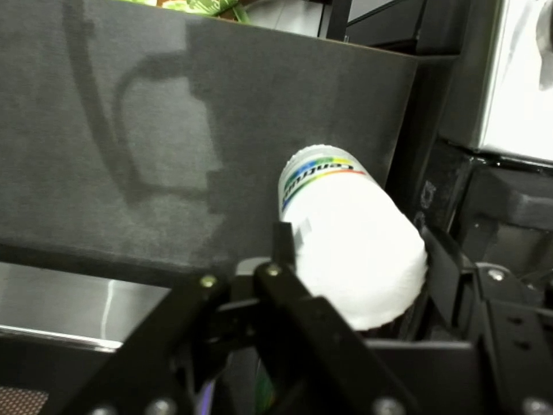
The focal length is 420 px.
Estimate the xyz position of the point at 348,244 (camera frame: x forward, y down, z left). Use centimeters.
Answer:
(16.2, 1.4, -2.8)

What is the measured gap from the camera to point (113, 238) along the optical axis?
0.918 feet

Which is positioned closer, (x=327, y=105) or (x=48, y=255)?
(x=327, y=105)

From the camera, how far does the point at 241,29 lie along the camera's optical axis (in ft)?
0.78

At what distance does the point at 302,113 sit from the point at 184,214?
0.327ft

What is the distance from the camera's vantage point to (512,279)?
0.12 m

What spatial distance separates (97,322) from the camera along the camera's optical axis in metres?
0.23

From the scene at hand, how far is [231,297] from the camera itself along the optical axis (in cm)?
11.9

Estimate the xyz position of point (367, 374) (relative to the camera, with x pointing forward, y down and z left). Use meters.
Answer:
(0.076, 0.030, -0.016)

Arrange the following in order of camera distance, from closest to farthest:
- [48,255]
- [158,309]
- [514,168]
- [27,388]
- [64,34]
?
[158,309], [514,168], [27,388], [64,34], [48,255]

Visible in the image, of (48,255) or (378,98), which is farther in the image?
(48,255)

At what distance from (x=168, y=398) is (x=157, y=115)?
20.2cm

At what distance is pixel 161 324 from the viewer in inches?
3.88

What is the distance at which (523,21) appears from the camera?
18.1 cm

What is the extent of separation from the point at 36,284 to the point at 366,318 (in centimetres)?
19.4

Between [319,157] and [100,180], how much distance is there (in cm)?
14.1

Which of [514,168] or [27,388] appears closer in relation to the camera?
[514,168]

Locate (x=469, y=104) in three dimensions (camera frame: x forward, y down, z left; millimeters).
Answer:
(194, -48, -89)

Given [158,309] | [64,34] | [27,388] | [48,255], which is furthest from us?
[48,255]

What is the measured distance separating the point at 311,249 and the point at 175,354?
83mm

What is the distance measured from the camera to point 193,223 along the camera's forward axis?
0.909 ft

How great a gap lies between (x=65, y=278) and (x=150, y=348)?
19.5 centimetres

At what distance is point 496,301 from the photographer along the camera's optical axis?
0.340 feet
